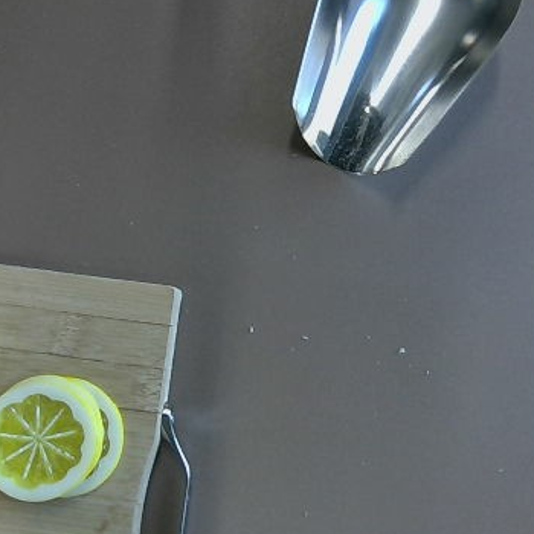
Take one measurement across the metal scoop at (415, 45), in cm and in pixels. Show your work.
Physical span ≈ 8.9 cm
Endpoints: (313, 14), (480, 66)
Span in the image = √((480 - 313)² + (66 - 14)²) = 175 px
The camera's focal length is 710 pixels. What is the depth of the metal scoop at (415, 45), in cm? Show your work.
Distance = focal length · physical span / span in the image = 710 · 8.9 / 175 = 36.1 cm
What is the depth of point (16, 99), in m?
0.386
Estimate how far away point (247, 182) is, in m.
0.382
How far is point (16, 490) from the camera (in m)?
0.340
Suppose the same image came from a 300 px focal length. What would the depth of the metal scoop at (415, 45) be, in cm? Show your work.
Distance = focal length · physical span / span in the image = 300 · 8.9 / 175 = 15.3 cm
